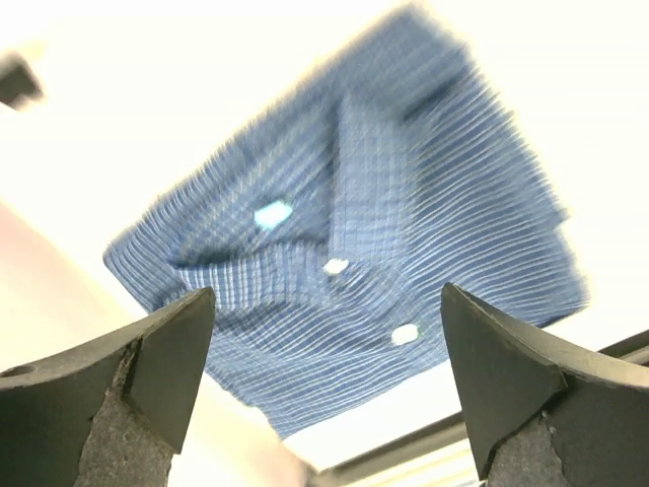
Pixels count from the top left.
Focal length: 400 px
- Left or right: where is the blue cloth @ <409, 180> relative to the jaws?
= right
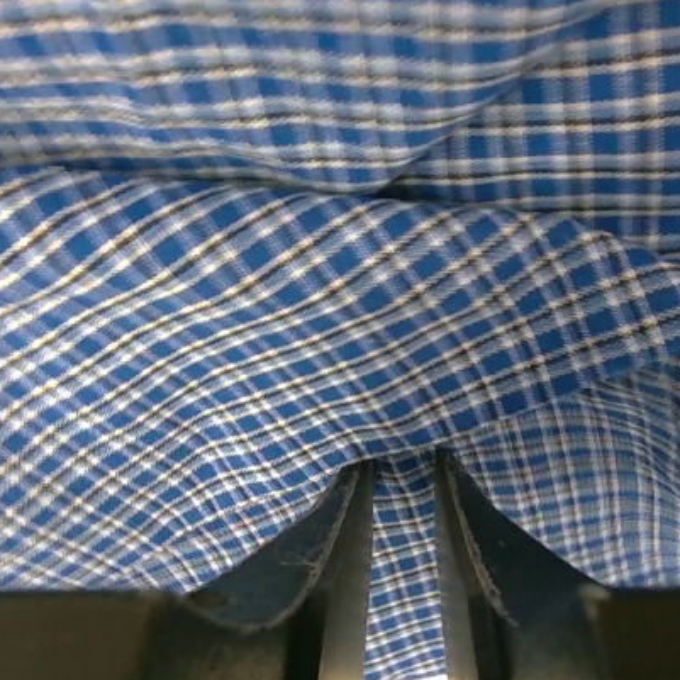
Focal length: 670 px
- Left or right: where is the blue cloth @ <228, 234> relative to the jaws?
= left
